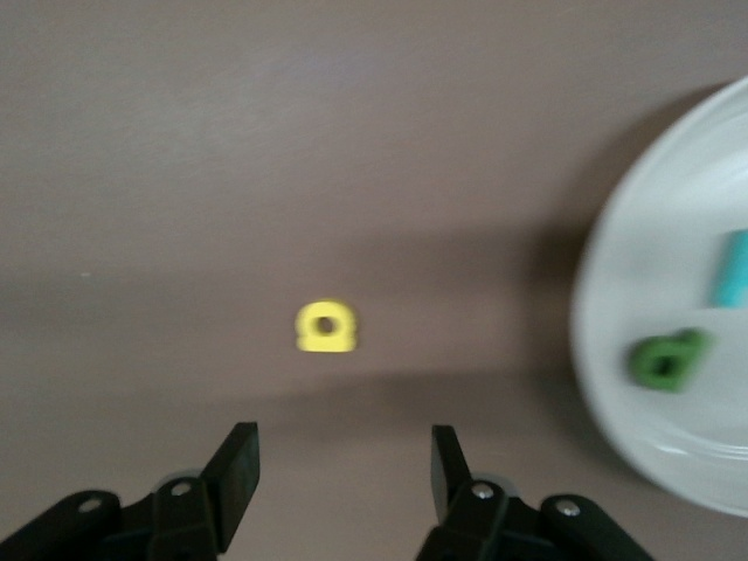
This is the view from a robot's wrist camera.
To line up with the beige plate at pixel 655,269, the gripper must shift right.
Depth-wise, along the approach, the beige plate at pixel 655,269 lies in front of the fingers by 4.1 cm.
